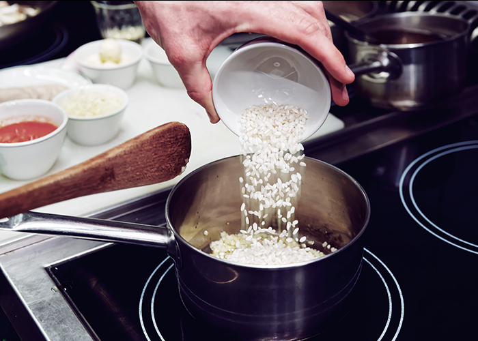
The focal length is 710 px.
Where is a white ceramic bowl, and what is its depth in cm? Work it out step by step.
Location: (271, 82)
Opposite edges: (215, 78), (328, 86)
Apparent size = √((328 - 215)² + (86 - 78)²) = 113 px
Physical size ≈ 11.1 cm
Depth = focal length × physical size / apparent size = 710 × 11.1 / 113 = 69.7 cm
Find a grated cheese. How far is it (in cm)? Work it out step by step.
Location: (92, 104)
Opposite edges: (61, 106), (123, 101)
Apparent size = √((123 - 61)² + (106 - 101)²) = 62 px
Physical size ≈ 7.4 cm
Depth = focal length × physical size / apparent size = 710 × 7.4 / 62 = 84.7 cm
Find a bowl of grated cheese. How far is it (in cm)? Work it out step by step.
Location: (93, 112)
Opposite edges: (68, 117), (127, 105)
Apparent size = √((127 - 68)² + (117 - 105)²) = 60 px
Physical size ≈ 7.0 cm
Depth = focal length × physical size / apparent size = 710 × 7.0 / 60 = 82.8 cm
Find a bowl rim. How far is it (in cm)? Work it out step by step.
Location: (266, 44)
Opposite edges: (213, 81), (328, 81)
Apparent size = 328 - 213 = 115 px
Physical size ≈ 10.3 cm
Depth = focal length × physical size / apparent size = 710 × 10.3 / 115 = 63.6 cm
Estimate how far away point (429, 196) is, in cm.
74.8
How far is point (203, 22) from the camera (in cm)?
62.8
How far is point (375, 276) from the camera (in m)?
0.658
